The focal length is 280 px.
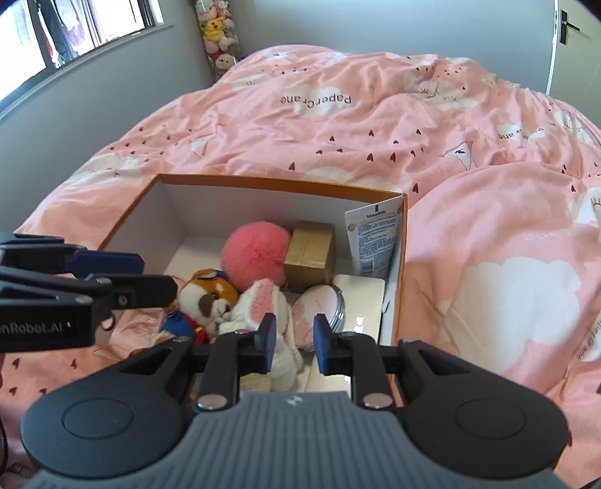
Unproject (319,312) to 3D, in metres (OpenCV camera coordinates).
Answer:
(0.021, 0.058, 0.267)

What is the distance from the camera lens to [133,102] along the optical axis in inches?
54.38

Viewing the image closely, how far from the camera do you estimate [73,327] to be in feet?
0.258

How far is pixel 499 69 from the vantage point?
1229 mm

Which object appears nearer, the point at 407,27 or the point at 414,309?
the point at 414,309

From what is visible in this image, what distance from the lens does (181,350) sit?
80 millimetres

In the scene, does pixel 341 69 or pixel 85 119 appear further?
pixel 85 119

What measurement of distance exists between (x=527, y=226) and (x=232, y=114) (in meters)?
0.647

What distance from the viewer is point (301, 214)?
1.007ft

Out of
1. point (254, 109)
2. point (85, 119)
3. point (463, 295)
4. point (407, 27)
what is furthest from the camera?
point (407, 27)

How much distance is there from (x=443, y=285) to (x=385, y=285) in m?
0.064

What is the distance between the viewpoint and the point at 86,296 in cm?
8.8

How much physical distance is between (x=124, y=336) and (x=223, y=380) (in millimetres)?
276

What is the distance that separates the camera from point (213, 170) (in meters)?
0.461

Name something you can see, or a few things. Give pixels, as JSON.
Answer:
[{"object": "compact mirror", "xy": [319, 301]}]

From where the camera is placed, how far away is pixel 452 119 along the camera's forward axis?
1.742 ft

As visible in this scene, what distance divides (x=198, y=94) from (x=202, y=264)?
0.662 metres

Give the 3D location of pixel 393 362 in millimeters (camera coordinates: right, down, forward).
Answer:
(32, 36, 85)
